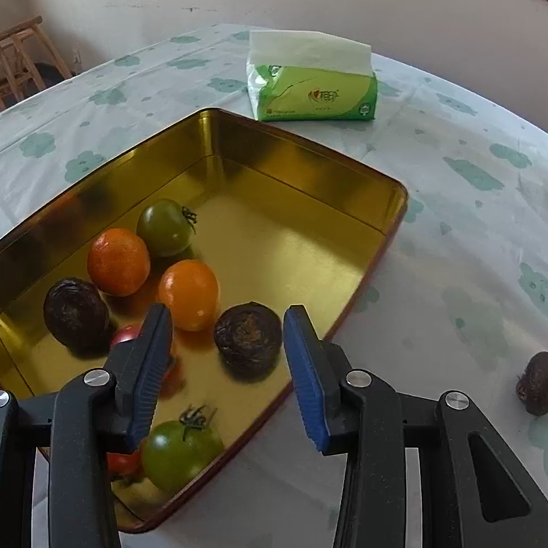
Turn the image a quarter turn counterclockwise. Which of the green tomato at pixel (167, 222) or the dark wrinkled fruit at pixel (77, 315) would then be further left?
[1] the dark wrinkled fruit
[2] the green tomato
[2]
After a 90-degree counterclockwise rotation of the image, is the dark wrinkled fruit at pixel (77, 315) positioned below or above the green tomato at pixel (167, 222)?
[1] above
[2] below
[2]
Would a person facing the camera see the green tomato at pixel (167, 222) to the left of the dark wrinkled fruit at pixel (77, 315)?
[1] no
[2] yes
[2]
